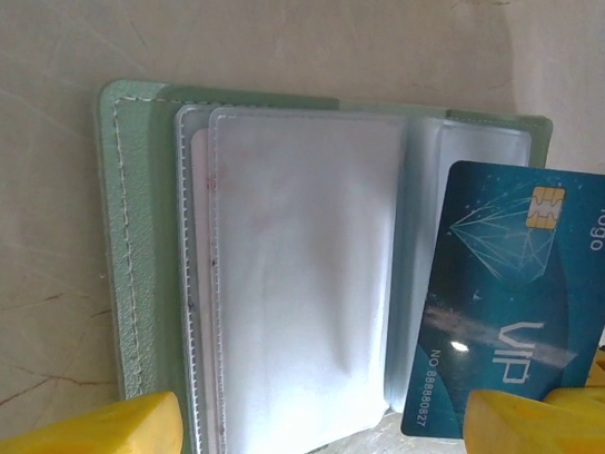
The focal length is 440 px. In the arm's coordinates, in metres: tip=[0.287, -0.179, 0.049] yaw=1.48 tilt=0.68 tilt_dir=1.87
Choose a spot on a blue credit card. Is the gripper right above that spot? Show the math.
Blue credit card: at (533, 243)
Going straight down, the gripper lands at: (268, 375)
Gap right in the picture: about 0.064 m
Gap up in the picture: about 0.031 m
Picture right, in the arm's axes = (cos(yaw), sin(yaw)) = (cos(1.48), sin(1.48)) = (0.091, 0.996)
Picture up, in the arm's axes = (-sin(yaw), cos(yaw)) = (-0.996, 0.091)
Move = gap right * picture right + gap up * picture up = 0.064 * (0.091, 0.996) + 0.031 * (-0.996, 0.091) = (-0.025, 0.067) m
Target = tip + move = (0.287, -0.179) + (-0.025, 0.067) = (0.262, -0.112) m
Distance to move = sqrt((-0.025)^2 + 0.067^2) = 0.072 m
Lined up (within 0.02 m)? 0.072 >= 0.02, so no
